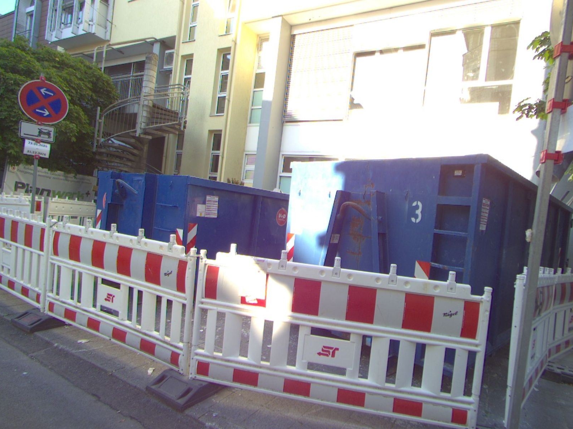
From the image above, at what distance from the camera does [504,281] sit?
12.0 ft

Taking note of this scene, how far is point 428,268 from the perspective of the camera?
320 centimetres

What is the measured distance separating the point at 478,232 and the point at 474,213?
0.52 ft

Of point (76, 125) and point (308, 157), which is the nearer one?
point (76, 125)

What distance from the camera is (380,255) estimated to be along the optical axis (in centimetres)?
347

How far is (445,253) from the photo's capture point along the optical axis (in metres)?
3.28

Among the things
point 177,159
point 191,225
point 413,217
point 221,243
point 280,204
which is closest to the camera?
point 413,217

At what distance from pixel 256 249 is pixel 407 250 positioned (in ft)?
9.31

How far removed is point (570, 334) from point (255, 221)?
4595 mm

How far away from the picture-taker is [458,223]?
321cm

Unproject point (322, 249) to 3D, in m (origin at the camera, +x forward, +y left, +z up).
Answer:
(4.15, -0.43, -0.40)

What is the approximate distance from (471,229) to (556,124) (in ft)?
5.25

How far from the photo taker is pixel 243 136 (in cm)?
1318

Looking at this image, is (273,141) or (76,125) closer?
(76,125)

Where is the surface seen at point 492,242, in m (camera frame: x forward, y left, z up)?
(3.49, -2.11, -0.27)

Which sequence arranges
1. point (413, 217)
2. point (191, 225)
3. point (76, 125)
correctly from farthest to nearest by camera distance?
point (76, 125)
point (191, 225)
point (413, 217)

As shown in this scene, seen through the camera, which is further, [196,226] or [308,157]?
[308,157]

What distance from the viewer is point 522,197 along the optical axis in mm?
4062

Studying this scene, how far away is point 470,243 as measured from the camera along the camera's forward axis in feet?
9.80

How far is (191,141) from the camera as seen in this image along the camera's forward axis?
13.5 m

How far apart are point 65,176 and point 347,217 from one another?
10.6 m

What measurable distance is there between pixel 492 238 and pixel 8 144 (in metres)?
10.6

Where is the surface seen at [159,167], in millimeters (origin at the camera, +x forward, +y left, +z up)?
(15532, 5395, 1936)
